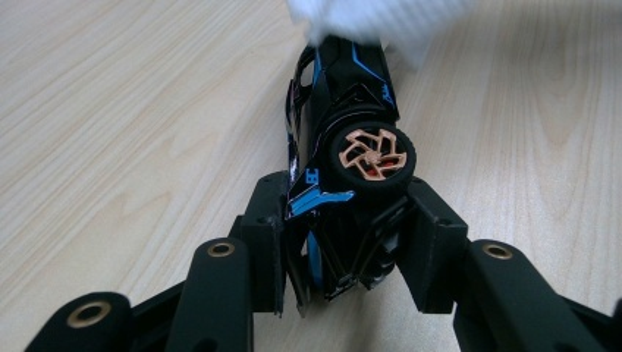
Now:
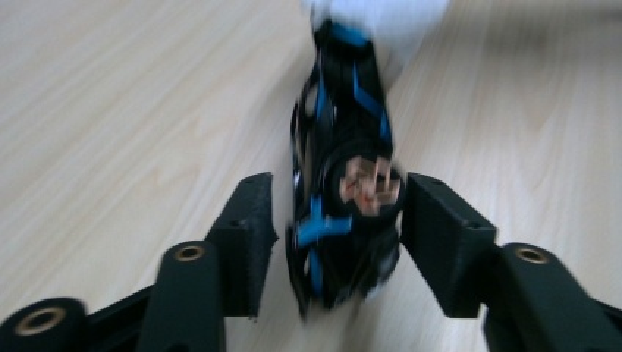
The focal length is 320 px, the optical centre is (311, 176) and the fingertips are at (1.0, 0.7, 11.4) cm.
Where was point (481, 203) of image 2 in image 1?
[497, 234]
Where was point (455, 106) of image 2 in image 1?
[463, 120]
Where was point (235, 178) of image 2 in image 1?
[212, 202]
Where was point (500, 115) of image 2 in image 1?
[516, 131]
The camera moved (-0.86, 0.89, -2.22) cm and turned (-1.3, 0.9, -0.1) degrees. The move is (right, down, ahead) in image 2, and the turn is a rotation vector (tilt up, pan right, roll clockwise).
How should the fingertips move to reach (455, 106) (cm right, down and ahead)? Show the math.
Match in image 1: (463, 120)
Lens distortion: small
With the camera's turn undone = (463, 120) rotated by (1.3, -0.9, 0.1) degrees = (458, 113)
Parallax in y = 113 - 106 = 7 px, too small to triangulate
Depth ≈ 19.2 cm
Right of the camera = (x - centre x) · depth / focal length = (455 - 311) · 19.2 / 320 = 8.6 cm
Down from the camera = (y - centre y) · depth / focal length = (106 - 176) · 19.2 / 320 = -4.2 cm
Offset = (right, down, depth) - fingertips = (8.6, -4.2, 19.2) - (1.0, 0.7, 11.4) = (7.6, -4.9, 7.8) cm
Between the fingers? no
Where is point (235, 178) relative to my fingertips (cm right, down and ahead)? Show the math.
Match in image 1: (212, 202)
Lens distortion: small
With the camera's turn undone = (212, 202) rotated by (1.3, -0.9, 0.1) degrees = (207, 195)
Parallax in x = 207 - 235 = -28 px
Pixels from centre = 207 - 311 = -104 px
Depth = (focal length · move right - pixels from centre · move ahead) / parallax = (320 · (-0.86) - (-104) · (-2.22)) / (-28) = (-275.2 - 230.88) / (-28) = -506.08 / (-28) = 18.1 cm
Right of the camera = (x - centre x) · depth / focal length = (235 - 311) · 18.1 / 320 = -4.3 cm
Down from the camera = (y - centre y) · depth / focal length = (178 - 176) · 18.1 / 320 = 0.1 cm
Offset = (right, down, depth) - fingertips = (-4.3, 0.1, 18.1) - (1.0, 0.7, 11.4) = (-5.3, -0.6, 6.7) cm
Between the fingers? no
